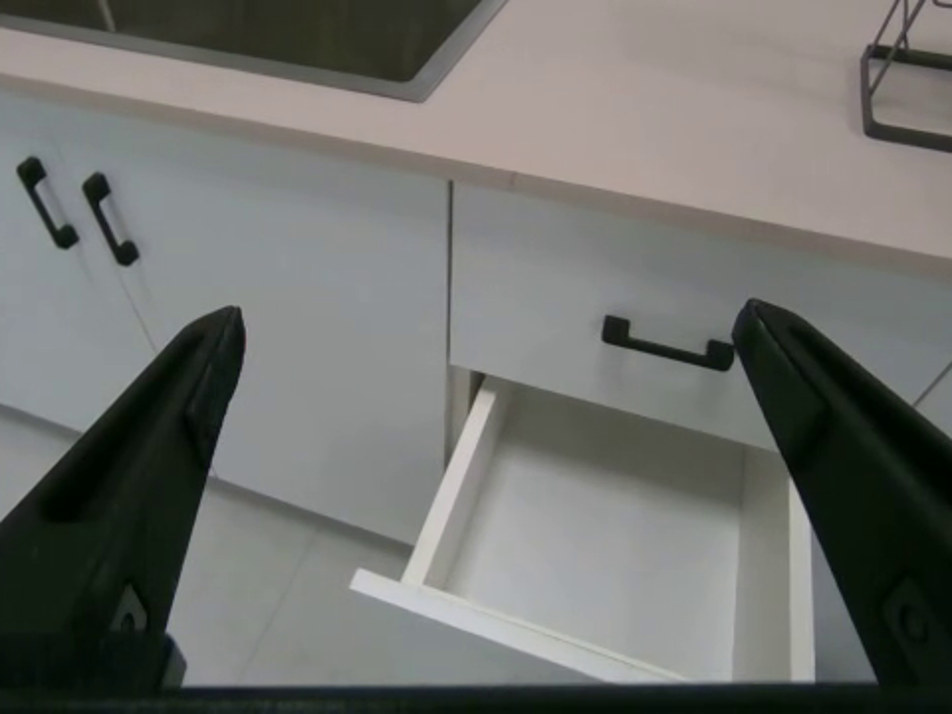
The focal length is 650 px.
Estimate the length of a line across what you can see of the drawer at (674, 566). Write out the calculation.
Actual size ≈ 32.4 cm
Edge pixels: (435, 501), (810, 603)
Size in the image = √((810 - 435)² + (603 - 501)²) = 389 px
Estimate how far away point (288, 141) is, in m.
0.487
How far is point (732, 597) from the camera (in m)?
0.667
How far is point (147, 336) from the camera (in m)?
0.771
